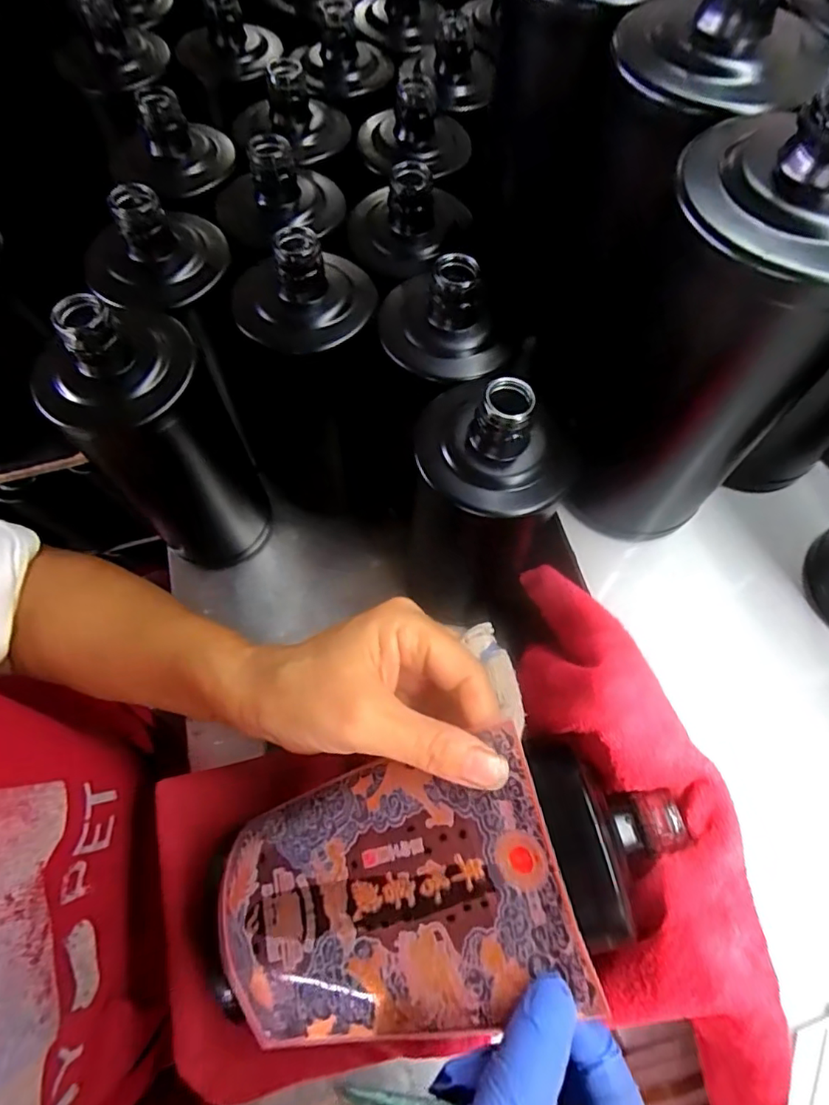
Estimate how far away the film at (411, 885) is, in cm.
22.3
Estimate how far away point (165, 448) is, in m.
0.298
